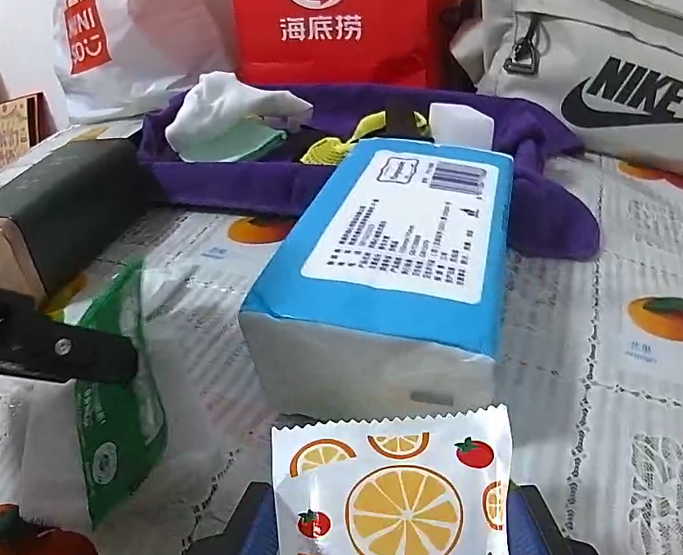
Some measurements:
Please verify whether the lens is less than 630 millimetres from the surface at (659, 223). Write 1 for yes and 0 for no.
1
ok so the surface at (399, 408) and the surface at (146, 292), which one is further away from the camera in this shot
surface at (146, 292)
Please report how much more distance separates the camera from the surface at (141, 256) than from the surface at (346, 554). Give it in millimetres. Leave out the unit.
208
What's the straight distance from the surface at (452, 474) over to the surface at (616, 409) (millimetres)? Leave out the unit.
118
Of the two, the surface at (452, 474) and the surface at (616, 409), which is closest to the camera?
surface at (452, 474)
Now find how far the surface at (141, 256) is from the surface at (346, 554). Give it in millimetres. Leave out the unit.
258
